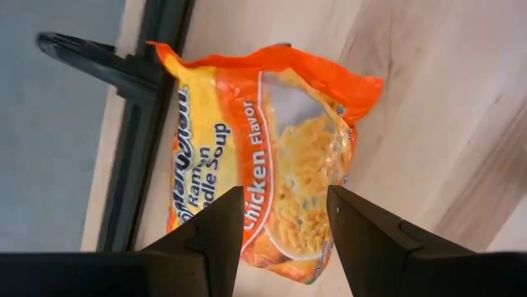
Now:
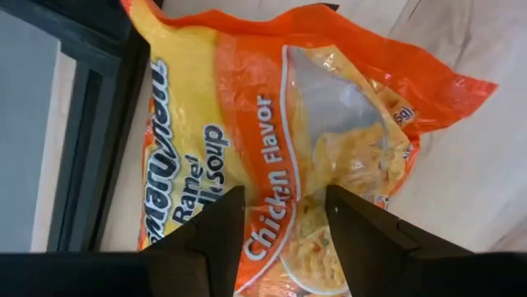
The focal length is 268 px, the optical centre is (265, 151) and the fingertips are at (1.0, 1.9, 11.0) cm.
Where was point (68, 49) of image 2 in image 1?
[121, 92]
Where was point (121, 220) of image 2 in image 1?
[153, 211]
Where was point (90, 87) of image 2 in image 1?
[132, 117]
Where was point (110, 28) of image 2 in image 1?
[149, 76]
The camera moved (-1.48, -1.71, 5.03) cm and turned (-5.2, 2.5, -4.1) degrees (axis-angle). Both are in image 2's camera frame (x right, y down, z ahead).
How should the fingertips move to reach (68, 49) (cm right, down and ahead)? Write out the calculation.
Same point in image 1: (121, 92)
Lens distortion: small
With the camera's turn undone = (121, 92) rotated by (5.2, -2.5, 4.1) degrees = (107, 53)
Shift in x = 107 - 68 = 39 px
Pixels from centre = 107 - 265 = -158 px
Depth = (focal length * move right - pixels from centre * move ahead) / shift = (268 * (-1.48) - (-158) * 5.03) / 39 = (-396.64 - (-794.74)) / 39 = 398.1 / 39 = 10.2 cm
Right of the camera = (x - centre x) * depth / focal length = (68 - 265) * 10.2 / 268 = -7.5 cm
Down from the camera = (y - centre y) * depth / focal length = (49 - 151) * 10.2 / 268 = -3.9 cm
From the fingertips = (right, down, depth) - fingertips = (-7.5, -3.9, 10.2) - (1.0, 1.9, 11.0) = (-8.5, -5.8, -0.8) cm
Between the fingers? no
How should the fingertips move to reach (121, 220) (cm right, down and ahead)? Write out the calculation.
Same point in image 1: (153, 211)
Lens distortion: small
With the camera's turn undone = (153, 211) rotated by (5.2, -2.5, 4.1) degrees = (138, 178)
Shift in y = 178 - 220 = -42 px
Pixels from centre = 178 - 151 = 27 px
Depth = (focal length * move down - pixels from centre * move ahead) / shift = (268 * (-1.71) - 27 * 5.03) / (-42) = (-458.28 - 135.81) / (-42) = -594.09 / (-42) = 14.1 cm
Right of the camera = (x - centre x) * depth / focal length = (121 - 265) * 14.1 / 268 = -7.6 cm
Down from the camera = (y - centre y) * depth / focal length = (220 - 151) * 14.1 / 268 = 3.6 cm
From the fingertips = (right, down, depth) - fingertips = (-7.6, 3.6, 14.1) - (1.0, 1.9, 11.0) = (-8.6, 1.7, 3.1) cm
Between the fingers? no
